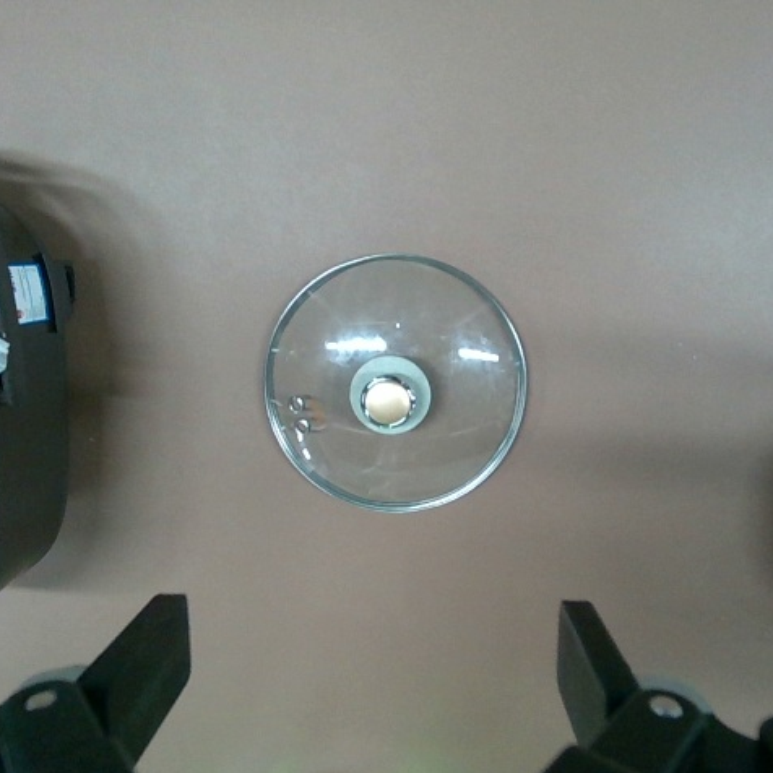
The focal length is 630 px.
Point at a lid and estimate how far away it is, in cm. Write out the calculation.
Position in the image: (397, 361)
Edge pixels: (265, 383), (525, 383)
Size in the image = 525 - 265 = 260 px
True size ≈ 23.9 cm
Distance = focal length × true size / size in the image = 630 × 23.9 / 260 = 57.9 cm
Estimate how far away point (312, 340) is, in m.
0.575
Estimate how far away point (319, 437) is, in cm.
59.3
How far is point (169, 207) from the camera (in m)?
0.556
